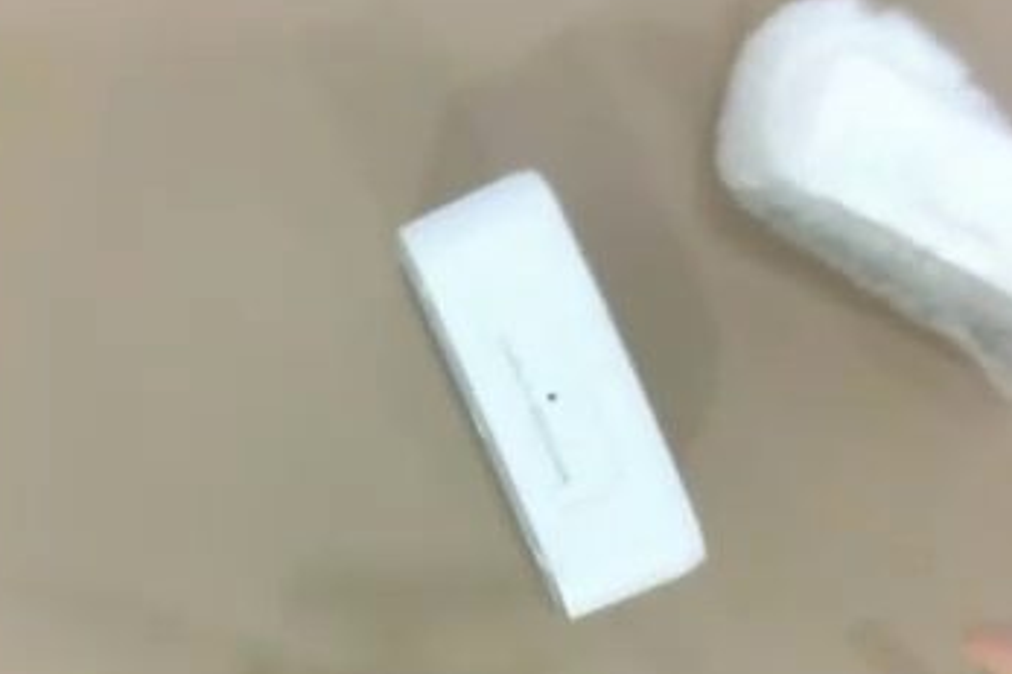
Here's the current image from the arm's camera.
In the real world, the longest dimension of the bare smooth white clock is about 133 millimeters.
The bare smooth white clock is roughly 51 millimeters across.
Seen from the camera, the bare smooth white clock lies at a depth of 313 millimeters.
